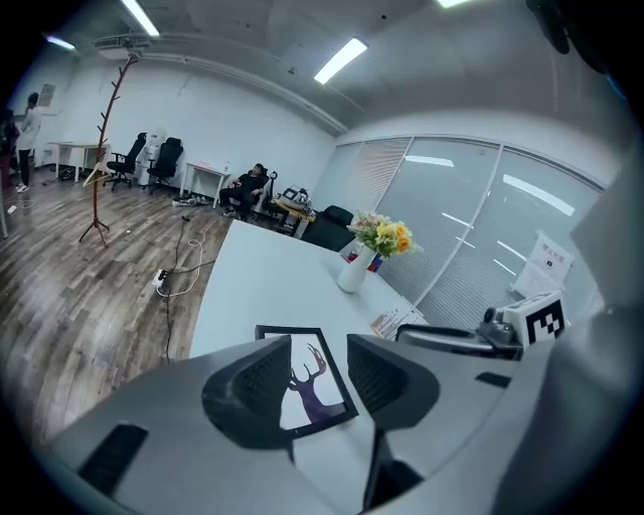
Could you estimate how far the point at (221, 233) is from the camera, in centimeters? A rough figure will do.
199 cm, roughly.
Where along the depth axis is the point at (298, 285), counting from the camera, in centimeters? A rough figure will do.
50 cm.
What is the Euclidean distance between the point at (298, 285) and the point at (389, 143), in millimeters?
About 2538 mm, straight-line.
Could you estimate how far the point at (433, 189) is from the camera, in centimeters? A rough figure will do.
Depth: 125 cm.
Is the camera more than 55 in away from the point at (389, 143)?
Yes
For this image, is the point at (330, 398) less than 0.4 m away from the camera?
Yes
